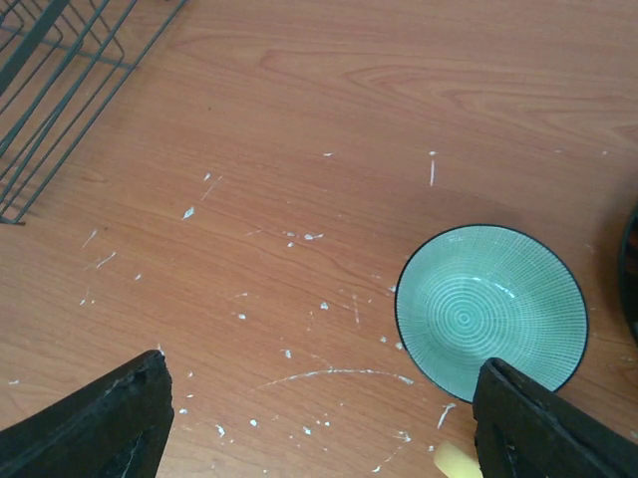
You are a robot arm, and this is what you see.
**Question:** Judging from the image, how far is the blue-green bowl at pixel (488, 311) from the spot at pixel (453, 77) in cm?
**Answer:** They're about 21.8 cm apart.

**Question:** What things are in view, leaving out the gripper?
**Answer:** A wooden table, a green bowl, a dark wire rack, a yellow object and a dark round-edged object, both partly visible

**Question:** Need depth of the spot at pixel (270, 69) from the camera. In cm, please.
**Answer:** It's roughly 39.2 cm from the lens.

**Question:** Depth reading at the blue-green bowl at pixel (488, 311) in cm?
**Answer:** 27.8 cm, roughly.

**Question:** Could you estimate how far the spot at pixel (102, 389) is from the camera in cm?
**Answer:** Looks like 7.0 cm.

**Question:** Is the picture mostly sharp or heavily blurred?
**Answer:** Mostly sharp

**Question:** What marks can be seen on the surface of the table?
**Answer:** White scratches and chips

